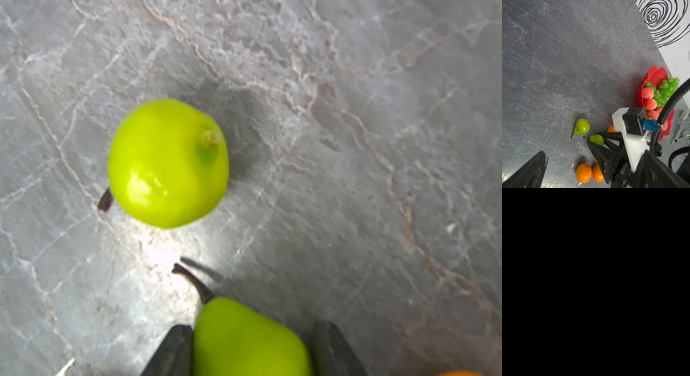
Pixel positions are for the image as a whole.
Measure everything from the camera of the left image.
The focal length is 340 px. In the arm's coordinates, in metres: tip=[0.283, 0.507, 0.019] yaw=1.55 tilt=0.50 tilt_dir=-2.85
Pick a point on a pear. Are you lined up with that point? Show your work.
Pear: pixel (248, 375)
Going straight down, the gripper lands at: (254, 341)
Error right in the picture: about 0.002 m
Error up in the picture: about 0.003 m
Picture right, in the arm's axes = (cos(yaw), sin(yaw)) = (cos(1.55), sin(1.55)) = (0.021, 1.000)
Picture up, in the arm's axes = (-sin(yaw), cos(yaw)) = (-1.000, 0.021)
Move = error right * picture right + error up * picture up = 0.002 * (0.021, 1.000) + 0.003 * (-1.000, 0.021) = (-0.003, 0.002) m
Target = tip + move = (0.283, 0.507) + (-0.003, 0.002) = (0.280, 0.509) m
Distance to move = sqrt((-0.003)^2 + 0.002^2) = 0.004 m
Lined up (within 0.02 m)? 0.004 < 0.02, so yes
